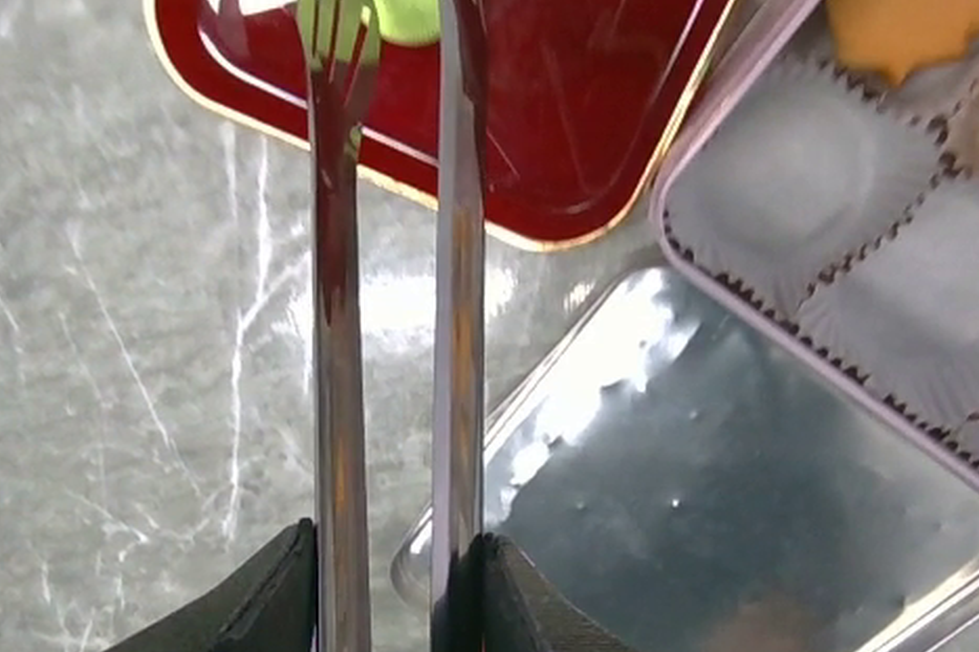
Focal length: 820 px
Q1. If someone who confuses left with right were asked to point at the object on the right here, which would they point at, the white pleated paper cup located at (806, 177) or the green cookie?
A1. the green cookie

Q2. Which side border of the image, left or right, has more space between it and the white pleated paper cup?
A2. left

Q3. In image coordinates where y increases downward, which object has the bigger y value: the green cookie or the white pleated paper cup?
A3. the white pleated paper cup

